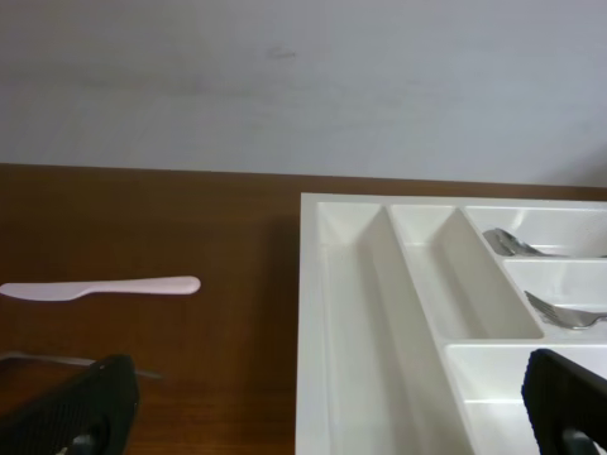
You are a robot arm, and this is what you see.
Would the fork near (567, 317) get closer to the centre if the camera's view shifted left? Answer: no
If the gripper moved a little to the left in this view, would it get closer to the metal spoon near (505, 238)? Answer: no
